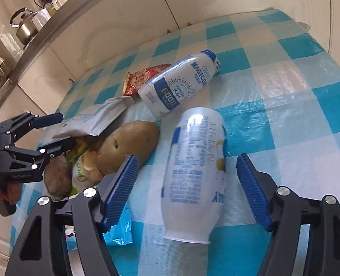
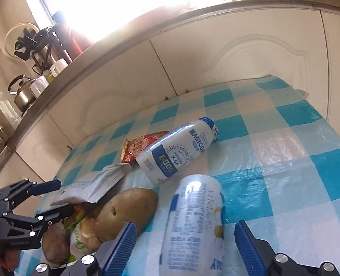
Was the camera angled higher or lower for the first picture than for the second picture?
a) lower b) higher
a

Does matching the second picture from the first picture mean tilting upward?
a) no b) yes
b

